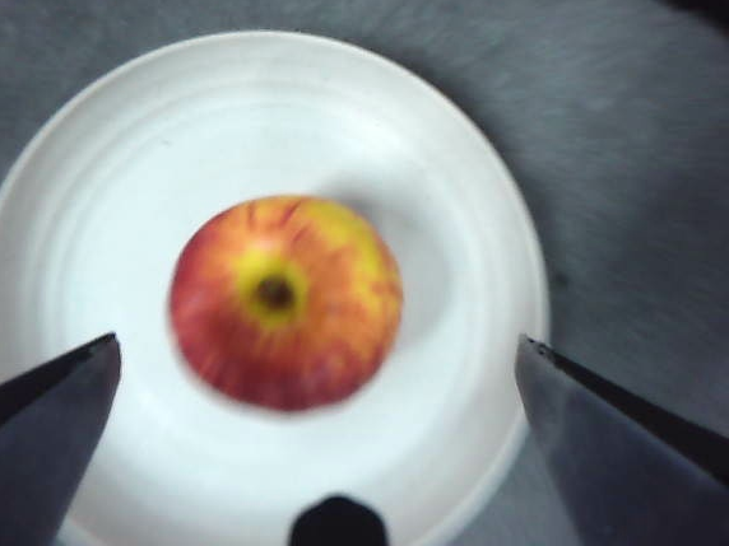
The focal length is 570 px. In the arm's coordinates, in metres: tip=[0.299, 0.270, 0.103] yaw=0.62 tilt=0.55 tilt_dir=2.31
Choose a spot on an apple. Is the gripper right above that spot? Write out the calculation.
Apple: pixel (284, 302)
Spot straight below the gripper: (335, 348)
Error right in the picture ≈ -0.013 m
Error up in the picture ≈ 0.012 m
Picture right, in the arm's axes = (cos(yaw), sin(yaw)) = (cos(0.62), sin(0.62)) = (0.814, 0.581)
Picture up, in the arm's axes = (-sin(yaw), cos(yaw)) = (-0.581, 0.814)
Move = error right × picture right + error up × picture up = -0.013 × (0.814, 0.581) + 0.012 × (-0.581, 0.814) = (-0.018, 0.002) m
Target = tip + move = (0.299, 0.270) + (-0.018, 0.002) = (0.281, 0.272) m
Length of the move = √((-0.018)² + 0.002²) = 0.018 m
Lined up (within 0.02 m)? 0.018 < 0.02, so yes
